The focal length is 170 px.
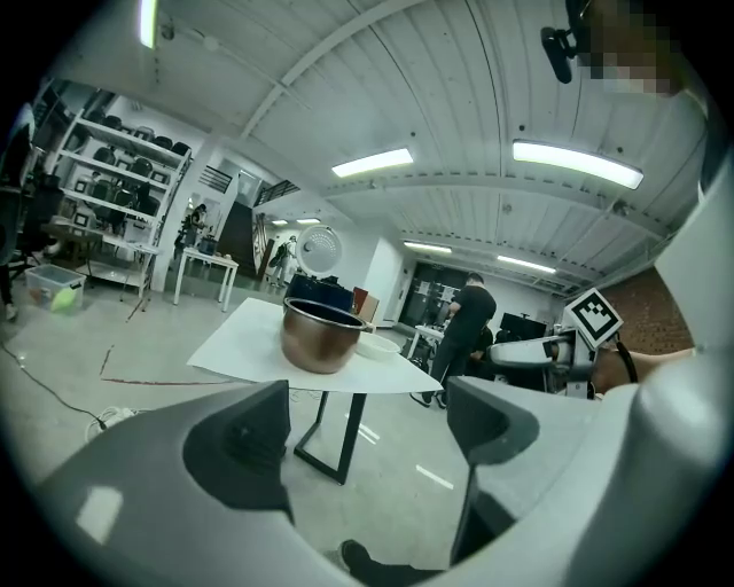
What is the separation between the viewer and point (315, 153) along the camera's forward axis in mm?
2320

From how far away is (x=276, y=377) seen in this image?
31.4cm

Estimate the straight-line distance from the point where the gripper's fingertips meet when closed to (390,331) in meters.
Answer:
5.311

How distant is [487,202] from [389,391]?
3.026 meters

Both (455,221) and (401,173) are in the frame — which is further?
(455,221)

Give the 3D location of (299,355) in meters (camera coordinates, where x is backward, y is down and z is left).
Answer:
(-0.370, 0.137, 0.158)

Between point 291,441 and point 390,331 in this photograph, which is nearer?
point 291,441

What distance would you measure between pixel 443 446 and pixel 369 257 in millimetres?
3798

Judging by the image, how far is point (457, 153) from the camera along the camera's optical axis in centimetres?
157.9

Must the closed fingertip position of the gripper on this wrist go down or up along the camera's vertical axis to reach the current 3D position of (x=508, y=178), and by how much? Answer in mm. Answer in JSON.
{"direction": "up", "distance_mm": 1506}

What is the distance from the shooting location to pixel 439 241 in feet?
12.976

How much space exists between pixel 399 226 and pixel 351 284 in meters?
1.985

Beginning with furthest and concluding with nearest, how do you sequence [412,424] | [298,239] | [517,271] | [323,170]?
[517,271] → [323,170] → [412,424] → [298,239]

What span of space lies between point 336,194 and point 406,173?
1.610 meters

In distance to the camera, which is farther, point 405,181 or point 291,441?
point 405,181

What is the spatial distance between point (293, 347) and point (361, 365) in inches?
9.59

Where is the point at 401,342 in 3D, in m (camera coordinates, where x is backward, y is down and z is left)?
(-4.516, 1.233, -0.883)

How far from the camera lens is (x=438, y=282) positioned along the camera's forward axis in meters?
5.132

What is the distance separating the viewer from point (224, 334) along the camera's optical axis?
0.383 metres

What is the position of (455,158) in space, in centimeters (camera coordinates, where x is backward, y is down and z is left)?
(-167.2, -169.9, -106.9)

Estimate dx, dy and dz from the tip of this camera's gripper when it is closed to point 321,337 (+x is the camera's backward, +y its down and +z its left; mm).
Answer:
(-259, 38, 112)

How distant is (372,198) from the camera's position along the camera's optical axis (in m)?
3.369

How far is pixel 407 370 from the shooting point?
1.979ft

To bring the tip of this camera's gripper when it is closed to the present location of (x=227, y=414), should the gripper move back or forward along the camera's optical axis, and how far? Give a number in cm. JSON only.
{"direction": "back", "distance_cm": 6.9}

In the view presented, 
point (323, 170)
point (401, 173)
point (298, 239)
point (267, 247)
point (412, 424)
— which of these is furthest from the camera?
point (267, 247)

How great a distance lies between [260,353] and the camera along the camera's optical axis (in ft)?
1.238

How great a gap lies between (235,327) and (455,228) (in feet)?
13.226
